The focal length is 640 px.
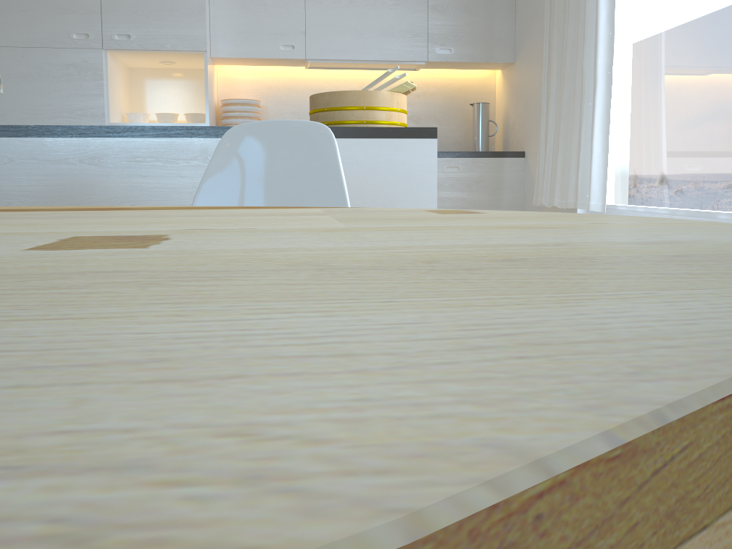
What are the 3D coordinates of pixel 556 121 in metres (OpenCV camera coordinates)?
(1.03, -0.83, 3.44)

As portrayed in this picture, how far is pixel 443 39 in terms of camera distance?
13.6ft

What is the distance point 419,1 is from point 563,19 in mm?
1139

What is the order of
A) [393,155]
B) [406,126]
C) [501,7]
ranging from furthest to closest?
[501,7] → [406,126] → [393,155]

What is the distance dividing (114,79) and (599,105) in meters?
2.83

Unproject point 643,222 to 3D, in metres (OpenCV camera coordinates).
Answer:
(0.23, -0.04, 0.53)

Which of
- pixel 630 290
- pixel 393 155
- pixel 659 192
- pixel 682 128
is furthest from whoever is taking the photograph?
pixel 659 192

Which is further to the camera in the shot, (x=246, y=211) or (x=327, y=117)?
(x=327, y=117)

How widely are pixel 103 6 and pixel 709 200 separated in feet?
11.0

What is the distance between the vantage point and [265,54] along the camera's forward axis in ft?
13.2

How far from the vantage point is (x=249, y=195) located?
1.41 metres

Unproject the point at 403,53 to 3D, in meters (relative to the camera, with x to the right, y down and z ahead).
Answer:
(0.25, -1.45, 4.13)

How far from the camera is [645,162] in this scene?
9.61ft

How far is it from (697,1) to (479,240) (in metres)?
2.69

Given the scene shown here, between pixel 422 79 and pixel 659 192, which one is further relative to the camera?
pixel 422 79

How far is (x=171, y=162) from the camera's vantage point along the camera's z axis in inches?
83.5

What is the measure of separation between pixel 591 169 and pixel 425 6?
178 centimetres

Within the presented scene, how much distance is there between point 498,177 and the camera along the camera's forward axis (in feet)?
13.5

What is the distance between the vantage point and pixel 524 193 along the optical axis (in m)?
4.16

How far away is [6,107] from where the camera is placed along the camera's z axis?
12.1ft

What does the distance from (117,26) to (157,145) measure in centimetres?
204

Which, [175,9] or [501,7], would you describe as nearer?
[175,9]

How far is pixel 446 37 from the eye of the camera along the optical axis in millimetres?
4147
